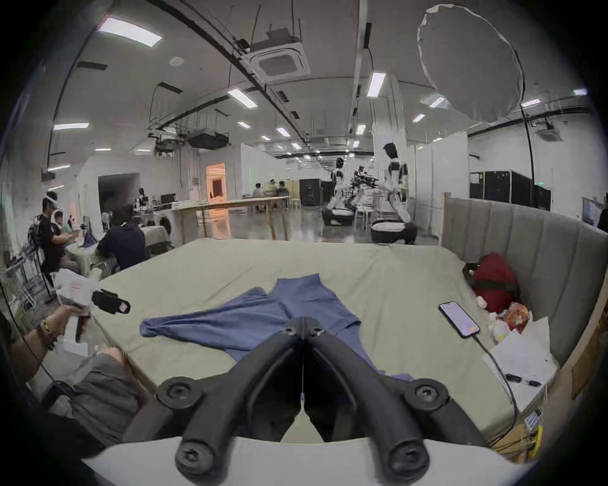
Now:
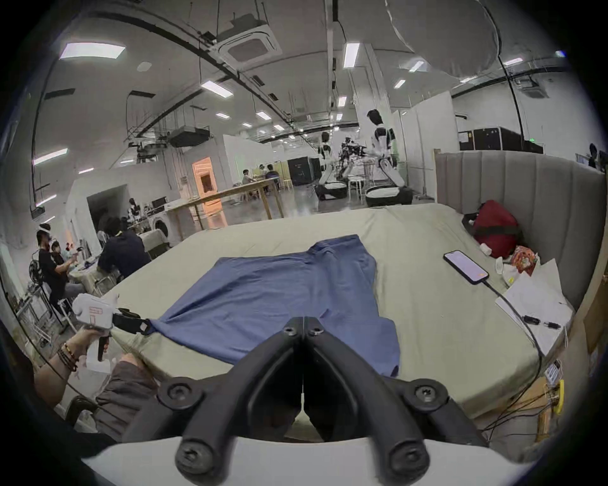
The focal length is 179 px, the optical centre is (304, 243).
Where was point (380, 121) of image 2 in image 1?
[395, 156]
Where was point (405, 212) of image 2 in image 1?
[408, 253]
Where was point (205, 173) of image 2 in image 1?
[217, 178]
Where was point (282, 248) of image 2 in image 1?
[282, 275]
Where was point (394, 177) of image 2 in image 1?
[401, 212]
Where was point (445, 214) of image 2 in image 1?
[447, 260]
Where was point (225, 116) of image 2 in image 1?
[246, 126]
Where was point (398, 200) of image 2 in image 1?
[402, 235]
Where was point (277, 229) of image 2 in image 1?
[280, 252]
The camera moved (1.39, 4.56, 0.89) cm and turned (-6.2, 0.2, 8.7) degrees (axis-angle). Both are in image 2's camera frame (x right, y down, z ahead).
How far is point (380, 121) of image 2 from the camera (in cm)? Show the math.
In image 1: (395, 156)
Lens distortion: too large to triangulate
Depth ≈ 205.6 cm
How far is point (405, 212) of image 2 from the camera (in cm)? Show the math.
In image 1: (408, 253)
Lens distortion: too large to triangulate
Depth ≈ 92.1 cm
